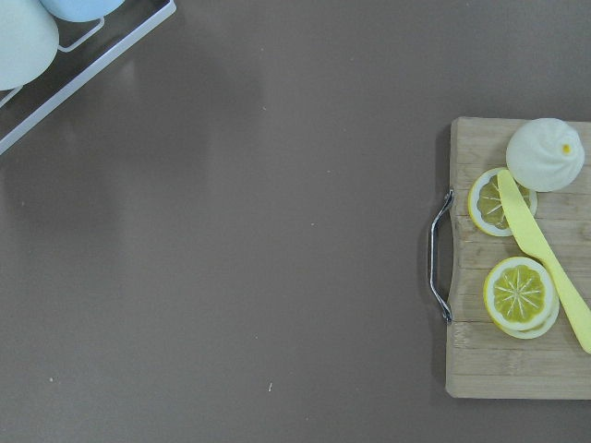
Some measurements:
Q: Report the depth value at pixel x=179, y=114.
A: 0.374 meters.
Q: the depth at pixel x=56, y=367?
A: It's 0.366 meters away.
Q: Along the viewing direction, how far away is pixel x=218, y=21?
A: I'd estimate 0.376 meters.
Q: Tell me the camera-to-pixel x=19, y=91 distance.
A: Roughly 0.369 meters from the viewpoint.
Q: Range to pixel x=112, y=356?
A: Maybe 0.368 meters.
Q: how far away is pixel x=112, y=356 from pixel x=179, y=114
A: My estimate is 0.216 meters.
